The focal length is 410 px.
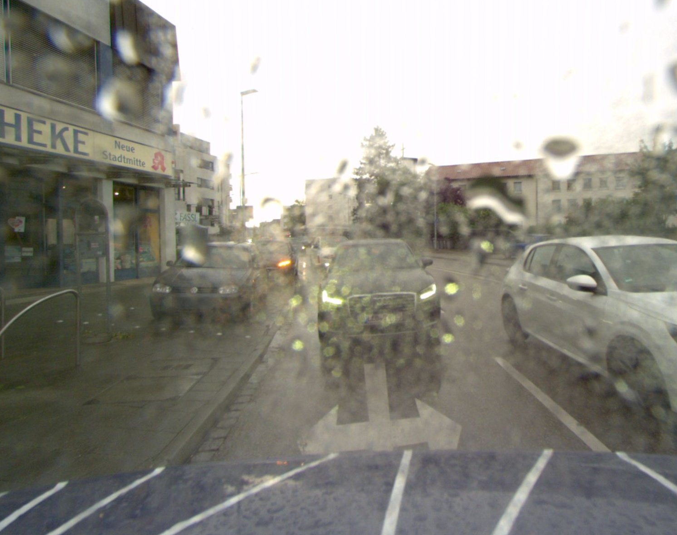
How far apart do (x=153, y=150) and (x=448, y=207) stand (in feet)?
99.3

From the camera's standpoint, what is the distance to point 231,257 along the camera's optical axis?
30.5ft

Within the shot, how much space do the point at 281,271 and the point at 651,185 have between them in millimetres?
30335

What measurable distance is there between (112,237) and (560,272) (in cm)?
1294

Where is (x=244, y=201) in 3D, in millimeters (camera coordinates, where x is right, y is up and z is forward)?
(-4047, 3105, 19957)

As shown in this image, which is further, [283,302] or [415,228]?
[415,228]

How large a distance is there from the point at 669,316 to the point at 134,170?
47.5 ft

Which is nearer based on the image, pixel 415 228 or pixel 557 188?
pixel 415 228

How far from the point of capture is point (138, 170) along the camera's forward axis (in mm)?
14107

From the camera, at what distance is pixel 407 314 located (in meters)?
5.65

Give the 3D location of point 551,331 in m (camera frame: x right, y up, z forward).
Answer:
(2.36, -0.71, 4.26)

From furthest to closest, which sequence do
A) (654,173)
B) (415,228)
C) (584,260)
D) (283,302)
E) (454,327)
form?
(415,228)
(654,173)
(283,302)
(454,327)
(584,260)

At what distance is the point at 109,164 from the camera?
43.1 ft

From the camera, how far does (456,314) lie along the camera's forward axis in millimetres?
8201

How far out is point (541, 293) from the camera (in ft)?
15.0

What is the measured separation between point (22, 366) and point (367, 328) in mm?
4322

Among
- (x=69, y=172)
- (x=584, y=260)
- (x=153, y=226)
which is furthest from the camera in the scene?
(x=153, y=226)

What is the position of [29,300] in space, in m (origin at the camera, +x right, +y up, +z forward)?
(-7.04, -0.73, 11.26)

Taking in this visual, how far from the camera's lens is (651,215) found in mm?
28694

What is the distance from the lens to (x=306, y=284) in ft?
47.8

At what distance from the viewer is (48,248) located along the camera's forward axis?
41.6ft

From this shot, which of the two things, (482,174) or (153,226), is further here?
(482,174)

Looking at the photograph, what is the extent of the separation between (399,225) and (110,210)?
37.6 metres
